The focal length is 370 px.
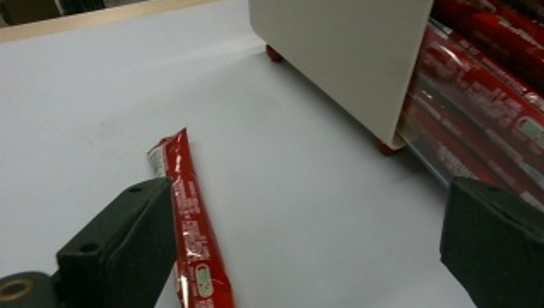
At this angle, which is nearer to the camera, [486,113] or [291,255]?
[486,113]

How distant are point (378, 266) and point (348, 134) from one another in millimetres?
89

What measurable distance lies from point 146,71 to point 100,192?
0.395 ft

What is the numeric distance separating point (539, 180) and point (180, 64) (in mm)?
242

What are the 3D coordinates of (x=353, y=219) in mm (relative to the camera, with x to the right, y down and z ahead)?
(39, 32, 176)

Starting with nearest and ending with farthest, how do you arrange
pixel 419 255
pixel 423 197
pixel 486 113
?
pixel 486 113 < pixel 419 255 < pixel 423 197

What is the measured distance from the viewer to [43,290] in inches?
2.38

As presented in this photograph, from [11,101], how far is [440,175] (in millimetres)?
271

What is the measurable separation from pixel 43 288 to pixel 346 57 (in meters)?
0.17

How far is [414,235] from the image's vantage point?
0.555 feet

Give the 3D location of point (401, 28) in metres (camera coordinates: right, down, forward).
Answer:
(0.054, -0.052, 0.155)

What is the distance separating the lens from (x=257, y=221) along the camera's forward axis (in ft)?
0.58

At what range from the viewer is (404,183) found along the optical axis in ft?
0.63

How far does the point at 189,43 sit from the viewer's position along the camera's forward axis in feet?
1.02

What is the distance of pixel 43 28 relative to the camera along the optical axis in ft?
1.28

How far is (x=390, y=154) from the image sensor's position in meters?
0.21

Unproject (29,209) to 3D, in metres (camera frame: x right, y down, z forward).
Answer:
(-0.120, 0.028, 0.185)

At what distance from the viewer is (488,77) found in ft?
0.45

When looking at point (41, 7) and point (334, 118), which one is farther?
point (41, 7)

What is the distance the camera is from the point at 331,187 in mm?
192

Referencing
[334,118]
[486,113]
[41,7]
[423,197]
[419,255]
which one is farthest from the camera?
[41,7]

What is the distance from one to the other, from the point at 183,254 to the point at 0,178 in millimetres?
125

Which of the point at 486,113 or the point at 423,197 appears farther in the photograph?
the point at 423,197
